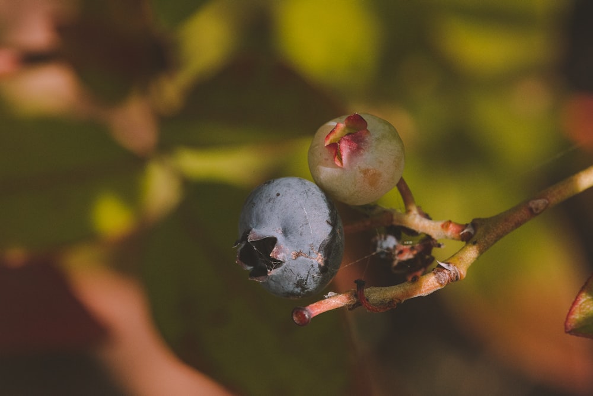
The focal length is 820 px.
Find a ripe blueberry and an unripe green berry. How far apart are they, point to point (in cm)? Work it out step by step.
Ripe blueberry: pixel (290, 237), depth ≈ 8.5 cm
Unripe green berry: pixel (357, 158), depth ≈ 8.6 cm
Gap across the image ≈ 1.1 cm
Depth gap = 8.6 - 8.5 = 0.1 cm
Total distance = √(gap across the image² + depth gap²) = √(1.1² + 0.1²) = 1.1 cm
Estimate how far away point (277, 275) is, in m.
0.085
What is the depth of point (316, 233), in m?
0.086
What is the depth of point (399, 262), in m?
0.096
